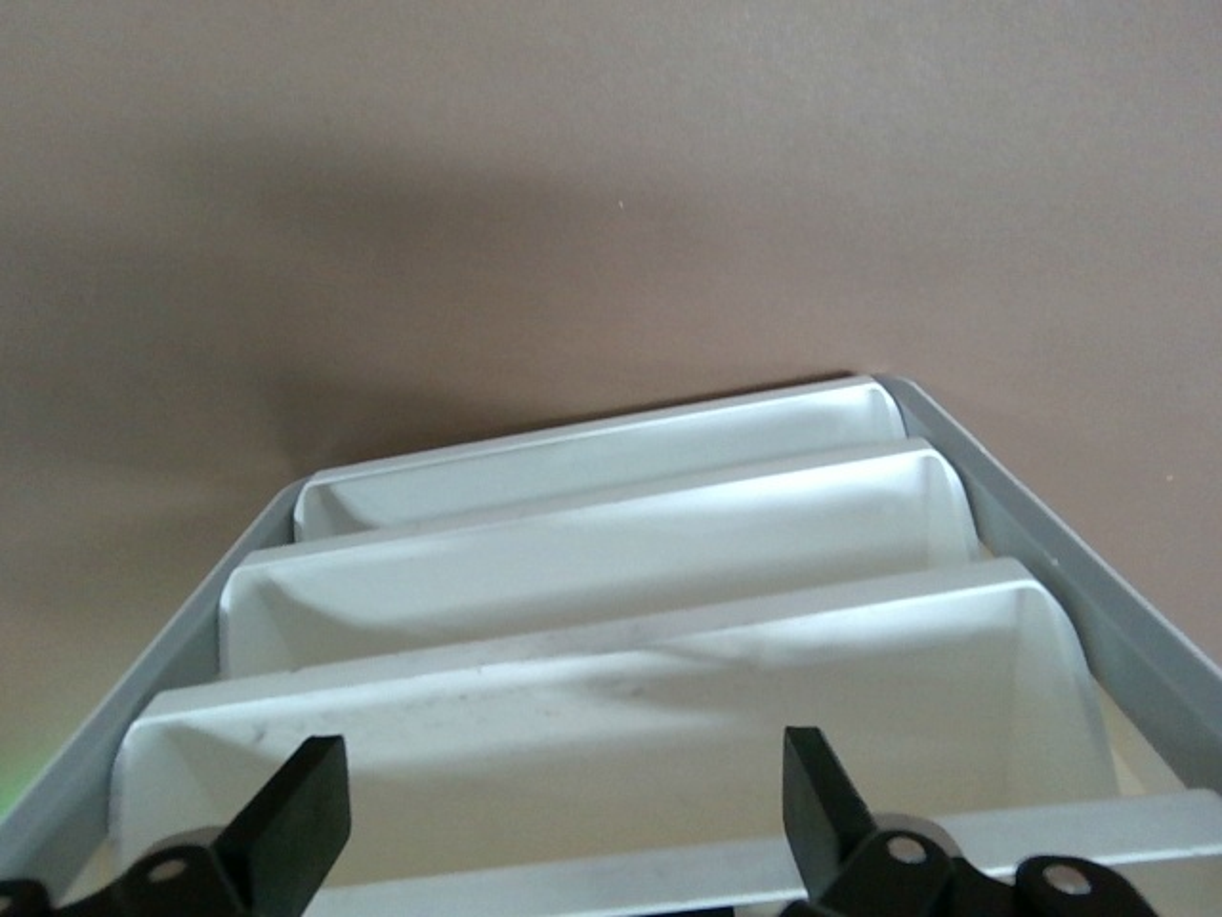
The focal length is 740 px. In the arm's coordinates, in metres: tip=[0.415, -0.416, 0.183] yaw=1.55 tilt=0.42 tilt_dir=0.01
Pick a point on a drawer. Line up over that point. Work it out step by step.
Drawer: at (611, 719)
Going straight down, the gripper lands at: (575, 642)
Offset right in the image ≈ 0.009 m
Offset up in the image ≈ -0.024 m
Image right, in the arm's axes = (cos(yaw), sin(yaw)) = (cos(1.55), sin(1.55)) = (0.021, 1.000)
Image up, in the arm's axes = (-sin(yaw), cos(yaw)) = (-1.000, 0.021)
Move = offset right × image right + offset up × image up = 0.009 × (0.021, 1.000) + (-0.024) × (-1.000, 0.021) = (0.024, 0.008) m
Goal = tip + move = (0.415, -0.416) + (0.024, 0.008) = (0.439, -0.408) m
Distance to move = √(0.024² + 0.008²) = 0.025 m
Lined up before moving (within 0.02 m)? 0.025 ≥ 0.02, so no
